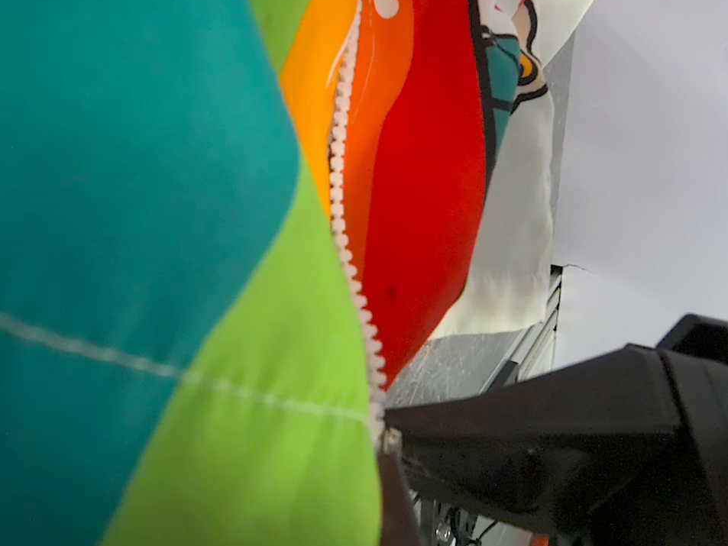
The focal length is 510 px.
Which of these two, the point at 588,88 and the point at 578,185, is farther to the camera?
the point at 578,185

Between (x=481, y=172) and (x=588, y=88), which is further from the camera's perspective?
(x=588, y=88)

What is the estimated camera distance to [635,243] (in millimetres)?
629

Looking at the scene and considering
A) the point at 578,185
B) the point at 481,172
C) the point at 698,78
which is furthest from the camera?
the point at 578,185

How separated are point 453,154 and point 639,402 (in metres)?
0.08

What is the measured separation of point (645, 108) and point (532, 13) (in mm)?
449

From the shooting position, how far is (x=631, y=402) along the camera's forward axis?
122mm

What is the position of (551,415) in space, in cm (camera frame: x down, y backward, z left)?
(2.9, -12.4, -4.3)

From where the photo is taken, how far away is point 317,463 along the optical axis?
0.249ft

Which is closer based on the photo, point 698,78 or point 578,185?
point 698,78

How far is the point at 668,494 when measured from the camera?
0.12m

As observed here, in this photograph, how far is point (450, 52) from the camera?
0.523 ft

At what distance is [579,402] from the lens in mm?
124

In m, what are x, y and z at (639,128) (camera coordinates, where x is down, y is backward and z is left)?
(-0.157, -0.581, -0.314)

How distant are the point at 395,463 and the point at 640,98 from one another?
1.987 feet

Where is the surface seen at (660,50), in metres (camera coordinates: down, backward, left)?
(-0.230, -0.545, -0.324)

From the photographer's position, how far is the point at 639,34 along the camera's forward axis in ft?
1.80

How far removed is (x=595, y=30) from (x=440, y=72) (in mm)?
513

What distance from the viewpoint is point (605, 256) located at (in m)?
0.65

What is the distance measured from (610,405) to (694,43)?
566mm

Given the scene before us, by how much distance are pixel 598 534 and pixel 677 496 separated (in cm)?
3.5

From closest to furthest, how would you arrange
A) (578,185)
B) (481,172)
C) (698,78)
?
1. (481,172)
2. (698,78)
3. (578,185)

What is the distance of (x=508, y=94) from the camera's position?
0.17m
